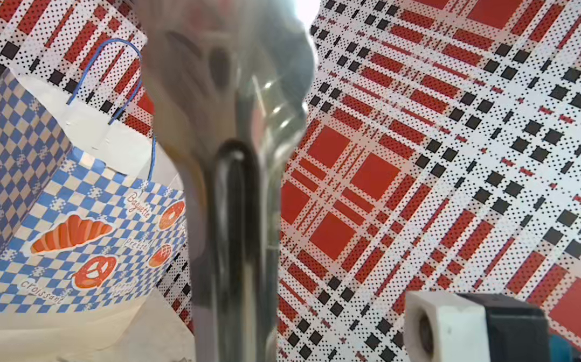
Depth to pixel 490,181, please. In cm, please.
71.0 cm
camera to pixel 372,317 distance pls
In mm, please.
715 mm
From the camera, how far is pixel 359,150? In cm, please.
79.3 cm
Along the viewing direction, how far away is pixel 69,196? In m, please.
0.299 m
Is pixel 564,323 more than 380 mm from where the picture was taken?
yep
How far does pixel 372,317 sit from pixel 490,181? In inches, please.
12.0 in
